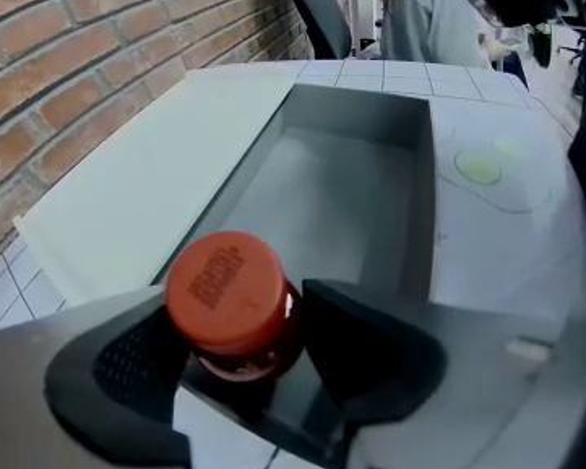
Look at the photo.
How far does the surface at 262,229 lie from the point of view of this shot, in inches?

The surface at 262,229 sits about 7.6 inches away.

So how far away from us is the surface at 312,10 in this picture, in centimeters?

Estimated at 53.8 centimeters.

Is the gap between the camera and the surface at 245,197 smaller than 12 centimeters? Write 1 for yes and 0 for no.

0

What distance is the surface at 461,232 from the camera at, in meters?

Maybe 0.179 meters.

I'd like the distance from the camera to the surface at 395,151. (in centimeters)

Roughly 22.3 centimeters.

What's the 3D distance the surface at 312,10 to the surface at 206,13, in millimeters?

It's about 352 millimeters.

